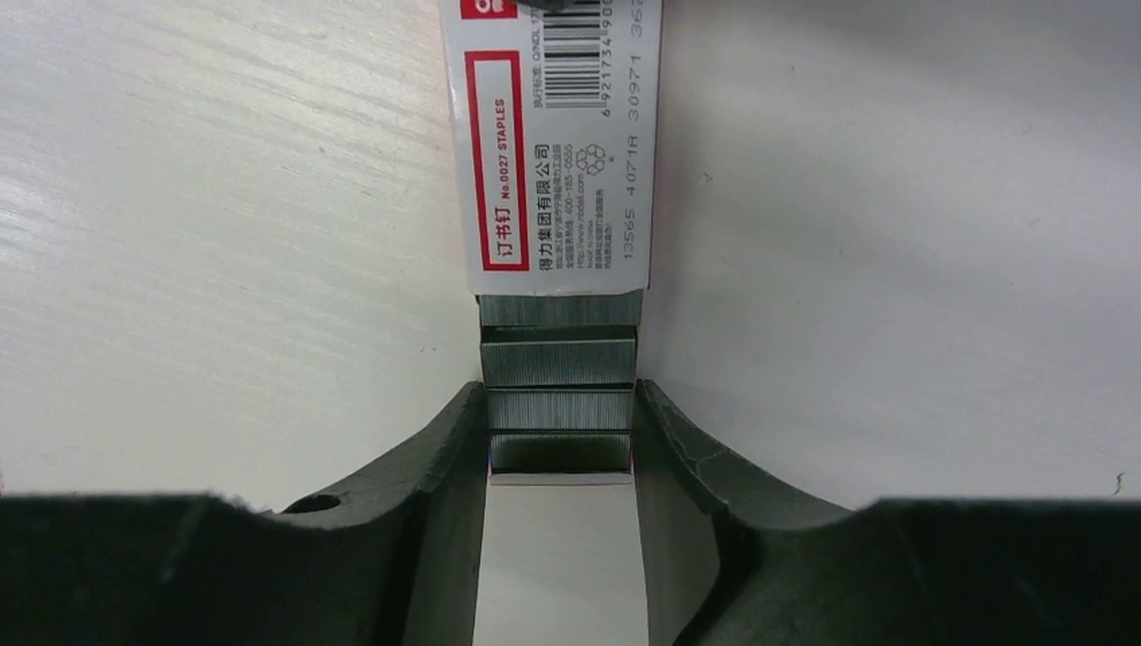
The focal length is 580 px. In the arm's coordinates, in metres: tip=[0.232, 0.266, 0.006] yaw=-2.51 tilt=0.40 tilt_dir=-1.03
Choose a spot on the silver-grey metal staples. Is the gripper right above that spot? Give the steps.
Silver-grey metal staples: pixel (559, 355)
Spot straight below the gripper: (561, 390)
Gap right in the image ≈ 0.000 m
Gap up in the image ≈ 0.016 m
Image right, in the arm's axes = (cos(yaw), sin(yaw)) = (cos(-2.51), sin(-2.51)) = (-0.807, -0.590)
Image up, in the arm's axes = (-sin(yaw), cos(yaw)) = (0.590, -0.807)
Move = gap right · image right + gap up · image up = 0.000 · (-0.807, -0.590) + 0.016 · (0.590, -0.807) = (0.009, -0.013) m
New position = tip + move = (0.232, 0.266) + (0.009, -0.013) = (0.241, 0.253) m
Length of the move = √(0.009² + (-0.013)²) = 0.016 m
Lined up (within 0.02 m)? 0.016 < 0.02, so yes
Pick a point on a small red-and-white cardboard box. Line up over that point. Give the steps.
Small red-and-white cardboard box: pixel (559, 150)
Spot straight below the gripper: (561, 390)
Gap right in the image ≈ 0.000 m
Gap up in the image ≈ 0.063 m
Image right, in the arm's axes = (cos(yaw), sin(yaw)) = (cos(-2.51), sin(-2.51)) = (-0.807, -0.590)
Image up, in the arm's axes = (-sin(yaw), cos(yaw)) = (0.590, -0.807)
Move = gap right · image right + gap up · image up = 0.000 · (-0.807, -0.590) + 0.063 · (0.590, -0.807) = (0.037, -0.051) m
New position = tip + move = (0.232, 0.266) + (0.037, -0.051) = (0.269, 0.215) m
Length of the move = √(0.037² + (-0.051)²) = 0.063 m
Already lined up (within 0.02 m)? 0.063 ≥ 0.02, so no
